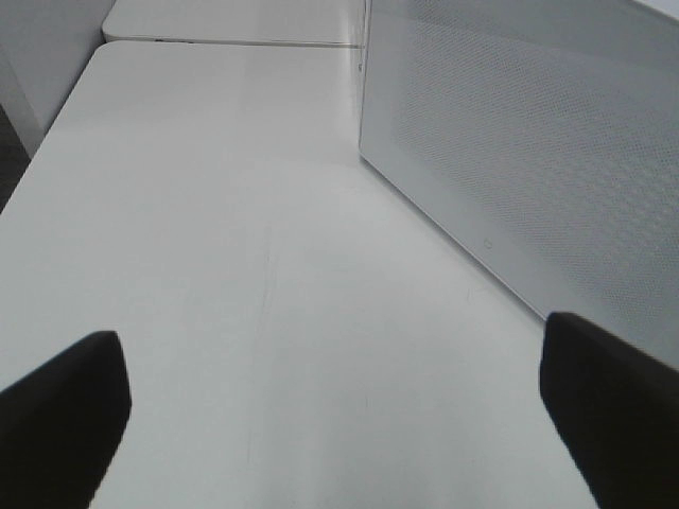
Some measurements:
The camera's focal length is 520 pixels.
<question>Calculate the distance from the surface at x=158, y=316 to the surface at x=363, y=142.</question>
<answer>Looks like 264 mm.</answer>
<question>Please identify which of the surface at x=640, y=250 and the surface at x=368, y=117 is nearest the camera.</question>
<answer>Going with the surface at x=640, y=250.</answer>
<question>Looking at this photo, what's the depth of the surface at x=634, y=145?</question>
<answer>Roughly 297 mm.</answer>
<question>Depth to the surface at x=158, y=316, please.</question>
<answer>It's about 423 mm away.</answer>
